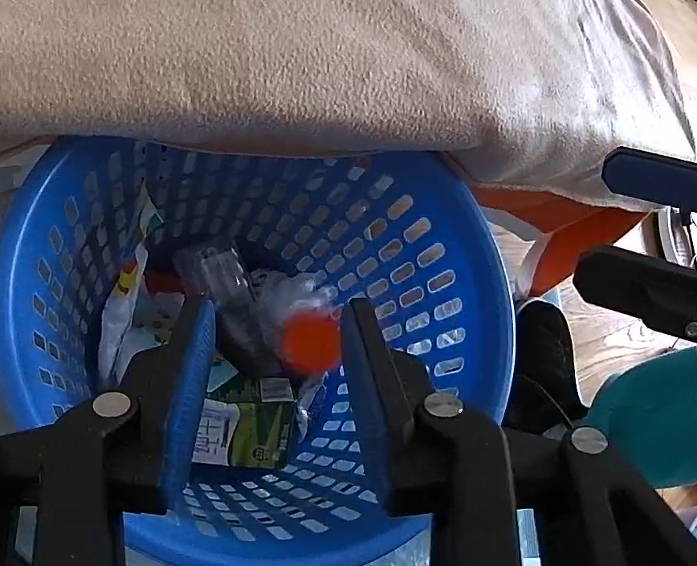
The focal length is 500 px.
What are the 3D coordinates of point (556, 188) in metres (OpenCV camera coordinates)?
(0.140, -0.057, 0.306)

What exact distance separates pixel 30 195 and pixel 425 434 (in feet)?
0.602

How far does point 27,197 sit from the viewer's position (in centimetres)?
17.4

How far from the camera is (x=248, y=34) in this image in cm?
16.7

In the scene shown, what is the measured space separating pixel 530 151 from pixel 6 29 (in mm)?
248

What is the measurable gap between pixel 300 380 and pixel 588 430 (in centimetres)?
32.1

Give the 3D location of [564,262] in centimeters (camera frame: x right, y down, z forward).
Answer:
(26.1, -1.5, 56.0)

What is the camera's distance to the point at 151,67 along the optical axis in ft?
0.487

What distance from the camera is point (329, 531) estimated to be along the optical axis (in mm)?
214

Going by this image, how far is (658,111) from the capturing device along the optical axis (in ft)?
1.067

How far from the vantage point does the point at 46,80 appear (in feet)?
0.432

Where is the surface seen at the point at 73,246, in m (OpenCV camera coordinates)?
(-0.151, -0.016, 0.243)

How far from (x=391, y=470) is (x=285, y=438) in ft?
0.986

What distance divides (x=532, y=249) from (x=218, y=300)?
39.3 centimetres

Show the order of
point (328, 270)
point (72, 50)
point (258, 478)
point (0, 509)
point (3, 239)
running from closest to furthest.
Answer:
1. point (0, 509)
2. point (72, 50)
3. point (3, 239)
4. point (258, 478)
5. point (328, 270)

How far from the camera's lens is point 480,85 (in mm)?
213

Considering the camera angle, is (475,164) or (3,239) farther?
(475,164)

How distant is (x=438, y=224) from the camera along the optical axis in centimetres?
29.0

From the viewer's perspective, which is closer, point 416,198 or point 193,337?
point 193,337

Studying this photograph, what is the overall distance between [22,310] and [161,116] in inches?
4.06

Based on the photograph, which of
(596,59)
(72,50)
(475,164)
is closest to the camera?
(72,50)

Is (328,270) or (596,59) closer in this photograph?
(596,59)

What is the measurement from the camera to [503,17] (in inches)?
9.66
